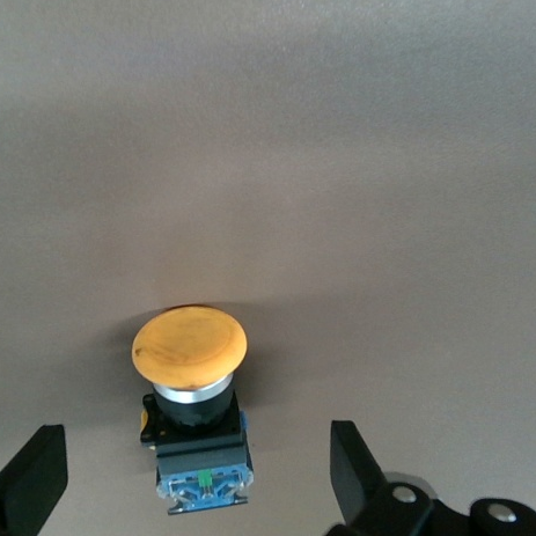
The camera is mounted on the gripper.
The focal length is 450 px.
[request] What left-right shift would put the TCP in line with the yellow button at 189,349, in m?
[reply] 0.003 m left
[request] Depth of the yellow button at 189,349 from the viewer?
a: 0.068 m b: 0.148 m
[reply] b
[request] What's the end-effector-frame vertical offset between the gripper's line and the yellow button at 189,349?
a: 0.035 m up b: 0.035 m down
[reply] a
